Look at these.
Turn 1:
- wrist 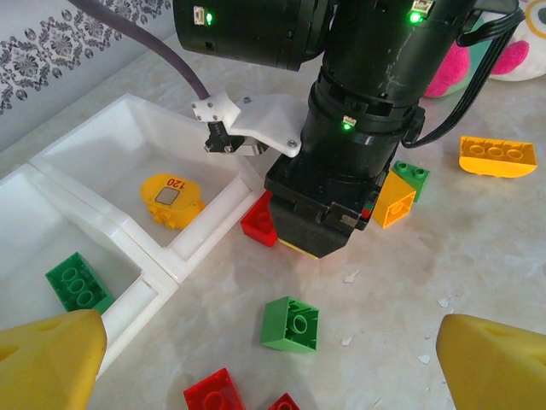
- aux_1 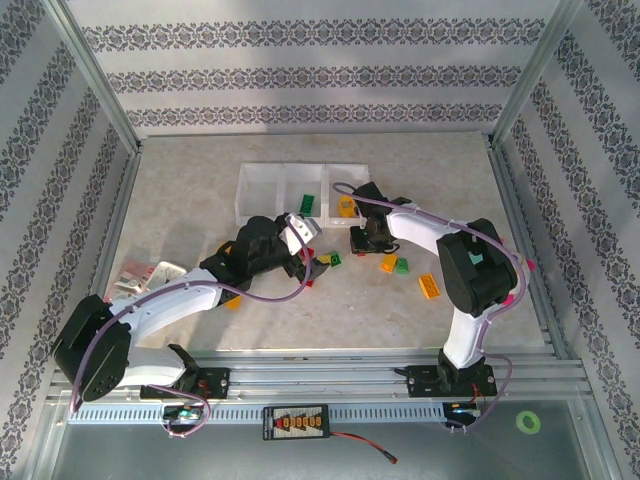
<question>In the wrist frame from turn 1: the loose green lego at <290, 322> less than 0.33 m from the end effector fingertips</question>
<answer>Yes</answer>
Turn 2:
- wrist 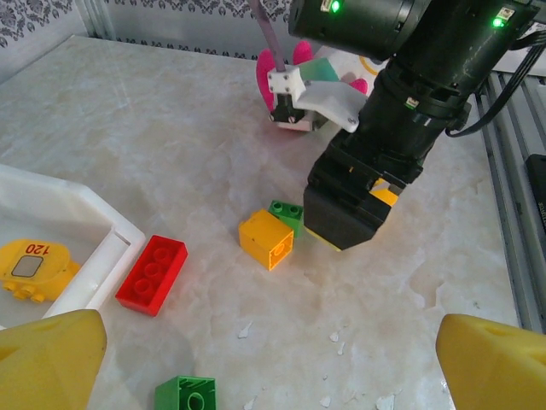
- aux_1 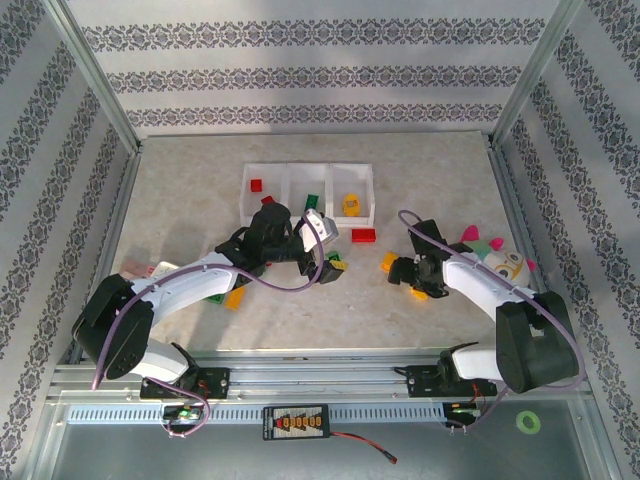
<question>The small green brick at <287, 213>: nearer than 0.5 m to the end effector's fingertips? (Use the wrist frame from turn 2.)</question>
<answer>Yes</answer>
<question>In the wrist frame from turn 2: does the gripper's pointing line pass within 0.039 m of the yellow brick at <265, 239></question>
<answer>No</answer>
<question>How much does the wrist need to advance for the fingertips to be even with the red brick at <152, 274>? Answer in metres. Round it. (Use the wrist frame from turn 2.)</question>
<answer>~0.16 m</answer>
